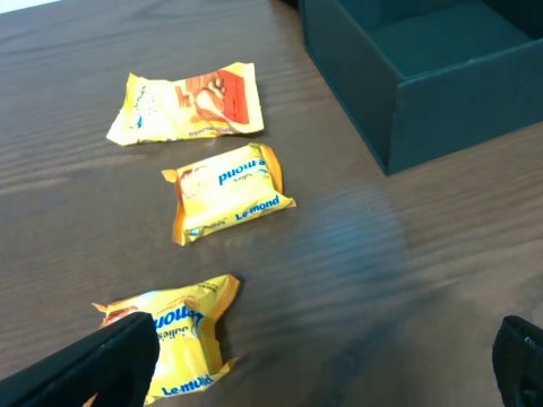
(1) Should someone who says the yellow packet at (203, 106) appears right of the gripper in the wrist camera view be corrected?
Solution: Yes
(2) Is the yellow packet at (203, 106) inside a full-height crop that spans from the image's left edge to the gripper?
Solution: Yes
